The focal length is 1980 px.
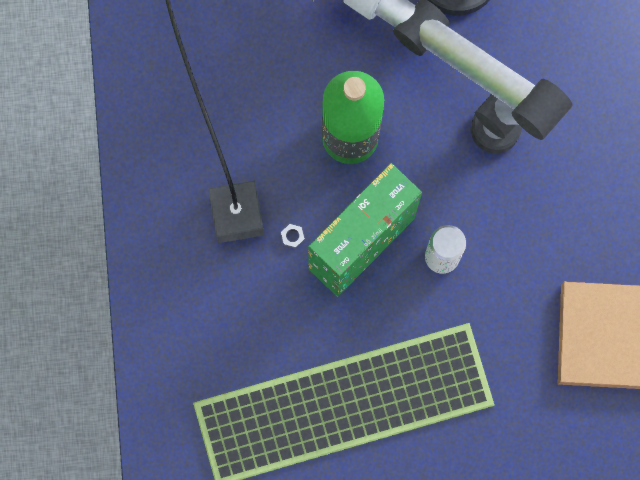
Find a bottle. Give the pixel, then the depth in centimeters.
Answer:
(352, 116), 280.2 centimeters

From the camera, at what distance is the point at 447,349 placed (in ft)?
9.816

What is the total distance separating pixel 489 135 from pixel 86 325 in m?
1.228

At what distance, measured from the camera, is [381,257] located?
3032 mm

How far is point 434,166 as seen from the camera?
3.056 meters

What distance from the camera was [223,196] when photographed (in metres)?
2.983

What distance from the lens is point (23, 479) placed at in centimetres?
390.7

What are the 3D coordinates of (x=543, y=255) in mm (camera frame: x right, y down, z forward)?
(342, 24, 3034)

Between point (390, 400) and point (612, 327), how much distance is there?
35.1cm

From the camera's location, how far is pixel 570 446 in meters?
2.986

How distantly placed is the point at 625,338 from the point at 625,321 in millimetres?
26

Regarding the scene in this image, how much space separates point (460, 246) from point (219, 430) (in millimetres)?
456

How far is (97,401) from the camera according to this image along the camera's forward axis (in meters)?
3.933

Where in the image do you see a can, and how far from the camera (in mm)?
[445, 249], 2899 mm

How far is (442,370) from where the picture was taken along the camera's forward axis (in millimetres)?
2987

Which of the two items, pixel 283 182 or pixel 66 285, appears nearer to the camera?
pixel 283 182

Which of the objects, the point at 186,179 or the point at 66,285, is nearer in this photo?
the point at 186,179

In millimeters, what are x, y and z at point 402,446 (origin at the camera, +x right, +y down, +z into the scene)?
(124, 311, 2984)
